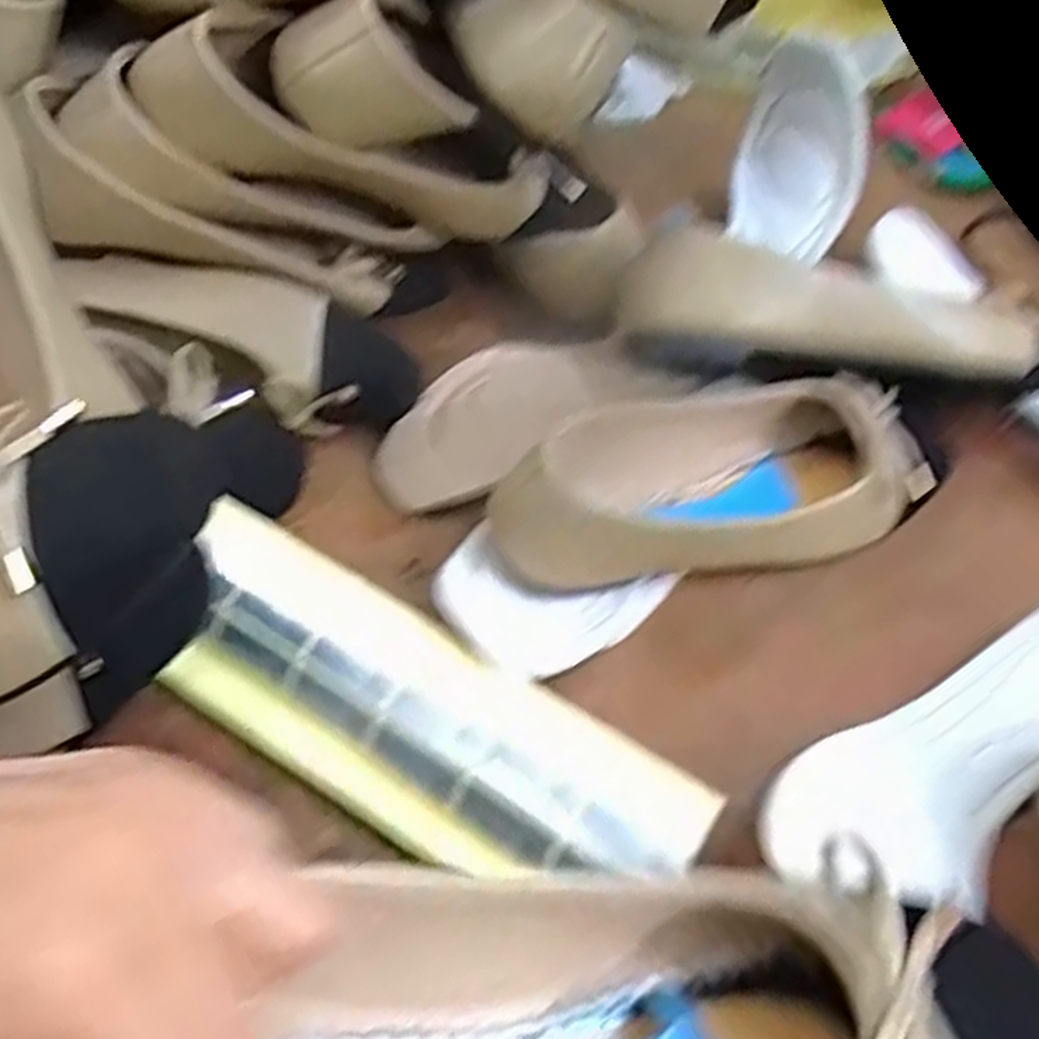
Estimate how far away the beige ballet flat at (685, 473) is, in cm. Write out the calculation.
Opposite edges: (487, 511), (928, 462)
Physical size ≈ 20.5 cm
Apparent size = √((928 − 487)² + (511 − 462)²) = 444 px
Focal length ≈ 1040 px
Distance = focal length × physical size / apparent size = 1040 × 20.5 / 444 = 48.0 cm
